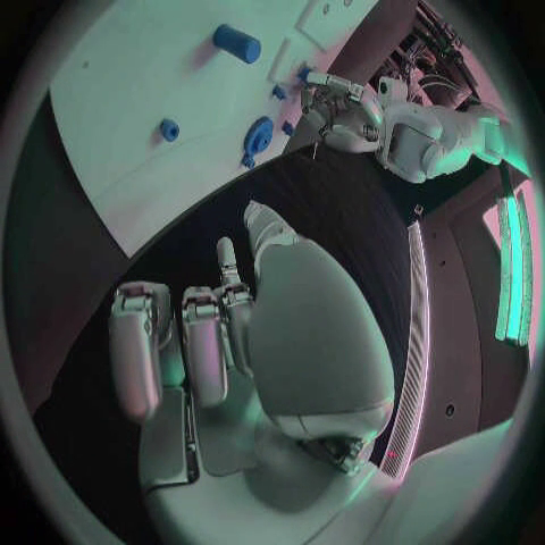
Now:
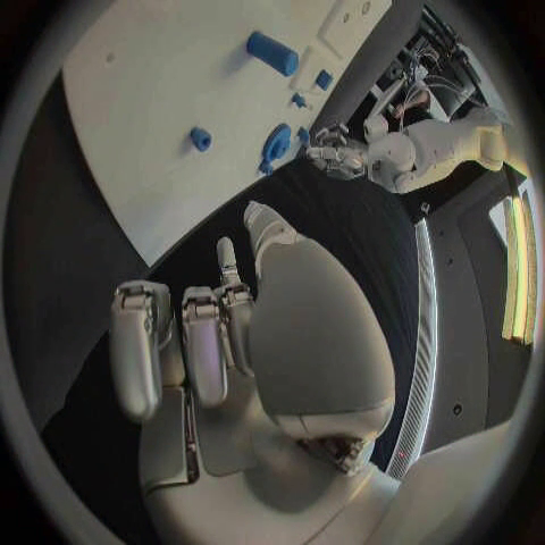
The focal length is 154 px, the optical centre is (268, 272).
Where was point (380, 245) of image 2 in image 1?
[372, 246]
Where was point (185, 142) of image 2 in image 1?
[155, 134]
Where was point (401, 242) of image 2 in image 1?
[393, 243]
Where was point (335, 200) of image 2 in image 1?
[327, 200]
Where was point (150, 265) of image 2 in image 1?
[130, 255]
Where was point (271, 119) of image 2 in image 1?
[251, 112]
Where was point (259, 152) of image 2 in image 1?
[240, 146]
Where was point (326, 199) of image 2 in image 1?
[318, 198]
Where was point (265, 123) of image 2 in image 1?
[243, 116]
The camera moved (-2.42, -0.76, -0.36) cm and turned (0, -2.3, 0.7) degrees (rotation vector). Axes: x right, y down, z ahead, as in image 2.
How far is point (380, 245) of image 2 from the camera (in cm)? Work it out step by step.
In image 1: (372, 246)
Lens distortion: too large to triangulate
Depth: about 112.3 cm
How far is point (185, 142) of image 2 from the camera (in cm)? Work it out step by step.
In image 1: (155, 134)
Lens distortion: too large to triangulate
Depth: about 9.7 cm
